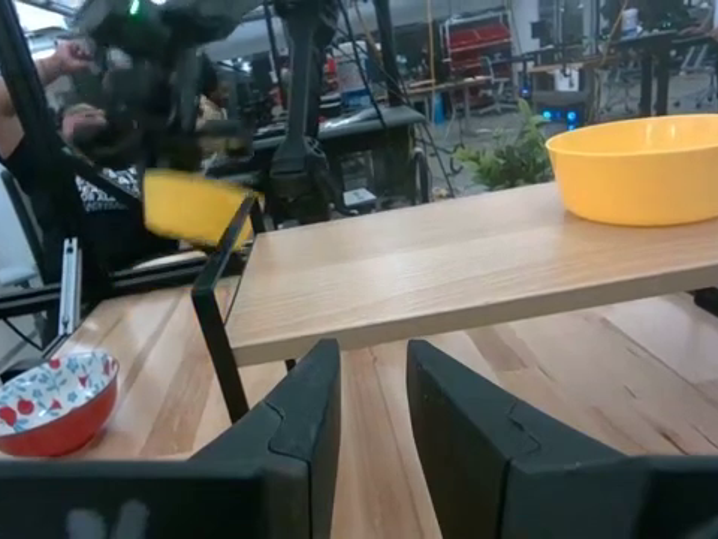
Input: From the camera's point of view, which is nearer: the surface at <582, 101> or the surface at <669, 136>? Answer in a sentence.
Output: Checking the surface at <582, 101> against the surface at <669, 136>, the one with less depth is the surface at <669, 136>.
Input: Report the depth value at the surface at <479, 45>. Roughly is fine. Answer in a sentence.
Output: The estimated depth of the surface at <479, 45> from the camera is 3588 millimeters.
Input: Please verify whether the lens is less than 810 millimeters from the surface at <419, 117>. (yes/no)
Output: No
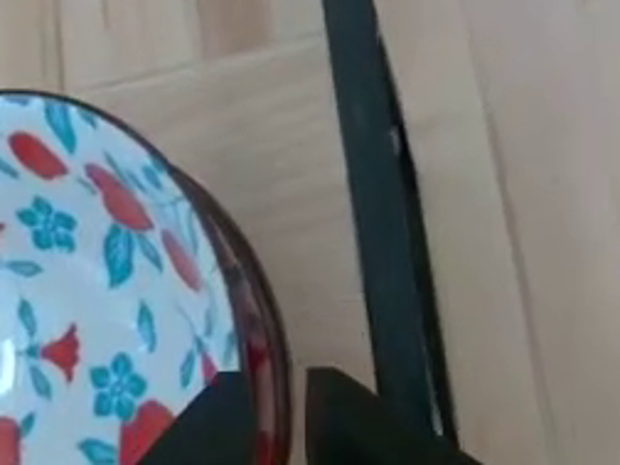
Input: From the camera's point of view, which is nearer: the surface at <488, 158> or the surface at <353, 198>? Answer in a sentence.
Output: Checking the surface at <488, 158> against the surface at <353, 198>, the one with less depth is the surface at <353, 198>.
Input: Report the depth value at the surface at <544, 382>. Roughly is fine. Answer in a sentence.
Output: The estimated depth of the surface at <544, 382> from the camera is 333 millimeters.
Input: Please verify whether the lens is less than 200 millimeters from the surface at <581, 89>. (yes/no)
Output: No
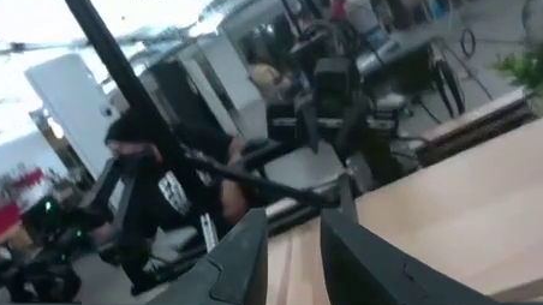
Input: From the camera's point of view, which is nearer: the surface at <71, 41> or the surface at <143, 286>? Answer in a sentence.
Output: Checking the surface at <71, 41> against the surface at <143, 286>, the one with less depth is the surface at <143, 286>.
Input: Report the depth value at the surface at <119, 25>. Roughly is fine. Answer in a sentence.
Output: The estimated depth of the surface at <119, 25> from the camera is 3824 millimeters.
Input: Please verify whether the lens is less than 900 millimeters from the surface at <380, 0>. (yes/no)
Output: No
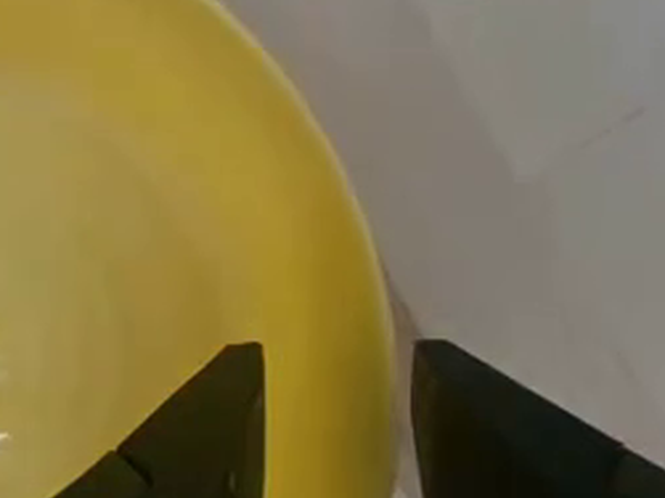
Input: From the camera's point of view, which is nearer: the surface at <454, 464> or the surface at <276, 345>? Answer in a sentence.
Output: Checking the surface at <454, 464> against the surface at <276, 345>, the one with less depth is the surface at <454, 464>.
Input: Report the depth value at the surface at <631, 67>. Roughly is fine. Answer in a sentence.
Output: The estimated depth of the surface at <631, 67> from the camera is 148 millimeters.
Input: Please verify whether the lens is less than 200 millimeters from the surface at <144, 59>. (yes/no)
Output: Yes
